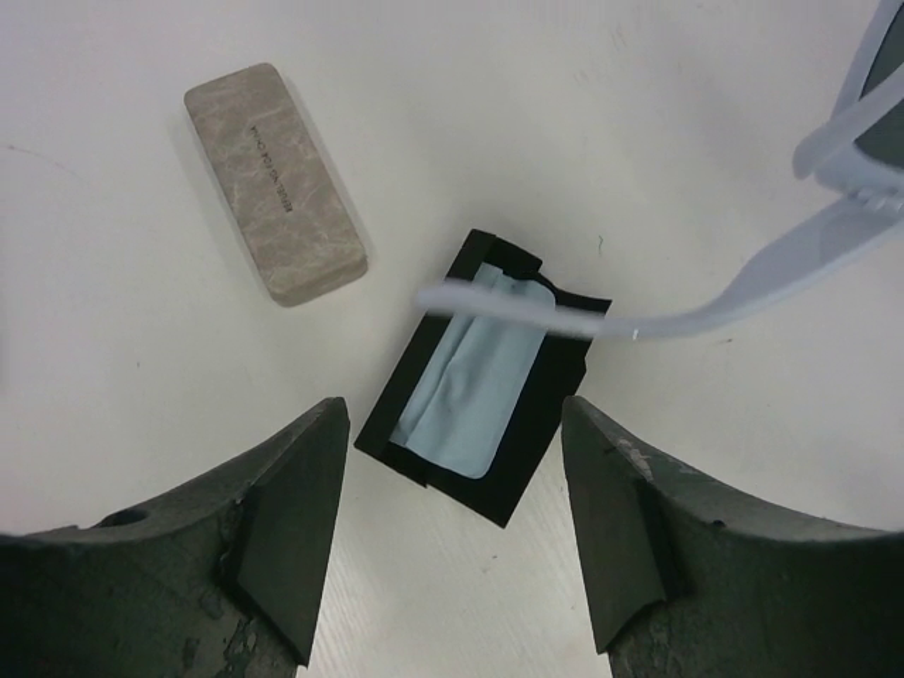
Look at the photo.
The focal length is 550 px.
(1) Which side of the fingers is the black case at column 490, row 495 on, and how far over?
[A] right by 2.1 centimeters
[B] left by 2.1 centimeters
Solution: A
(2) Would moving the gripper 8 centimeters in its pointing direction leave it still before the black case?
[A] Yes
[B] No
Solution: B
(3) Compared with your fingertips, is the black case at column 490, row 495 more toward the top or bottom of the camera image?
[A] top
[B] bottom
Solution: B
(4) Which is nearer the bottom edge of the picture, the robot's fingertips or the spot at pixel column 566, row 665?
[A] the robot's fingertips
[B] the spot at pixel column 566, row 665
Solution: B
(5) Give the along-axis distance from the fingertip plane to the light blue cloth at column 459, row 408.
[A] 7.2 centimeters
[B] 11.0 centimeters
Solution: B
